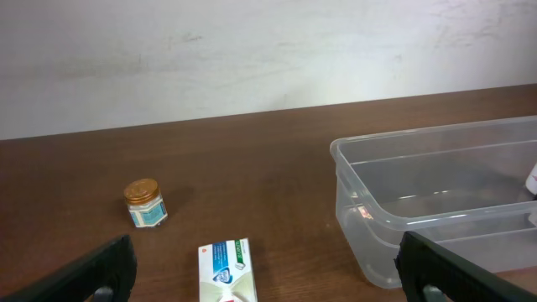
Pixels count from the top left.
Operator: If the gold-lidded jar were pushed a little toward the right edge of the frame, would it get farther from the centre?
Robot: no
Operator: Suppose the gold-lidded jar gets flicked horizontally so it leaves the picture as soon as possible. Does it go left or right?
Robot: left
